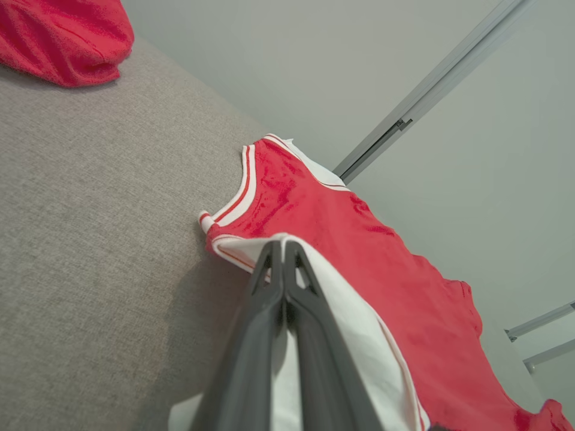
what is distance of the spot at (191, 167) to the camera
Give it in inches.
about 9.9 inches
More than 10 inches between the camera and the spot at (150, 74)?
yes
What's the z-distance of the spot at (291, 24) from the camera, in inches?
about 24.0 inches
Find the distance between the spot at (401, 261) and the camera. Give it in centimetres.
about 39.7 centimetres
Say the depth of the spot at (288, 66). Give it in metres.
about 0.654 metres
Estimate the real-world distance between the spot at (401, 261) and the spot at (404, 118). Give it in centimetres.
about 46.3 centimetres
